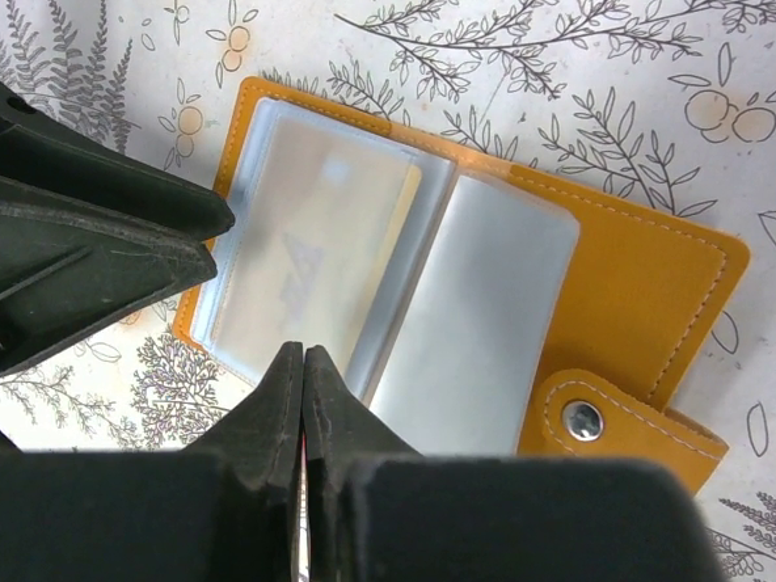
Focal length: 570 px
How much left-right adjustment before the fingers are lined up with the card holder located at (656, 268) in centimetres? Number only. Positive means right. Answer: 8.9
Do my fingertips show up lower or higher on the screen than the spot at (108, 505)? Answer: higher
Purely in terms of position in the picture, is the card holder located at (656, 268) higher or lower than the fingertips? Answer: higher
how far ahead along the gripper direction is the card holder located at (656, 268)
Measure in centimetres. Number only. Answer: 1.3
